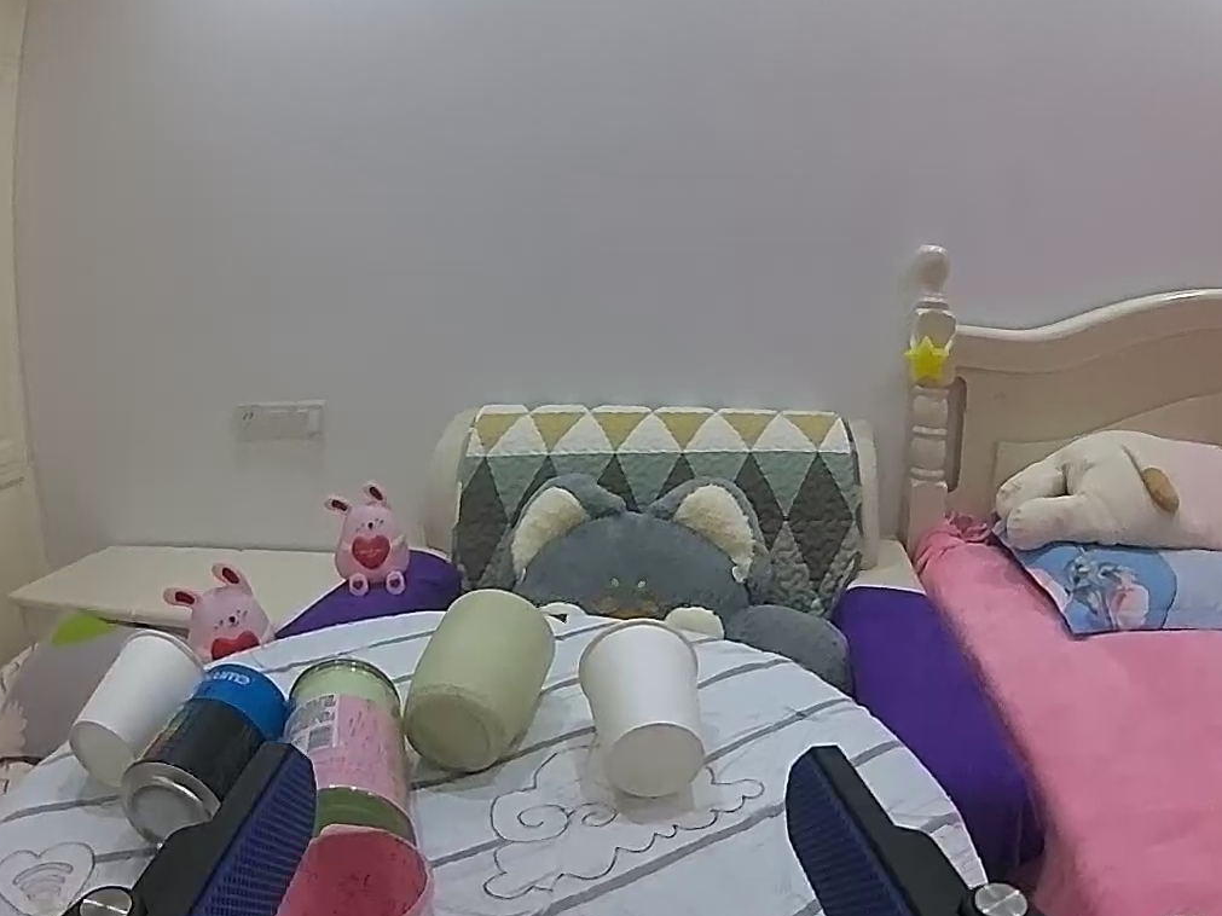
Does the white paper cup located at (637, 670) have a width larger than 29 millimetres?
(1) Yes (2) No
(1)
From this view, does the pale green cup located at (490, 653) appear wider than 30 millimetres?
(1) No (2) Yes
(2)
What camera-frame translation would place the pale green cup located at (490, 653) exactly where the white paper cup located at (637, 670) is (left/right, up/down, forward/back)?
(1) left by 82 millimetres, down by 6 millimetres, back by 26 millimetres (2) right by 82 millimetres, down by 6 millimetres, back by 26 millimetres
(2)
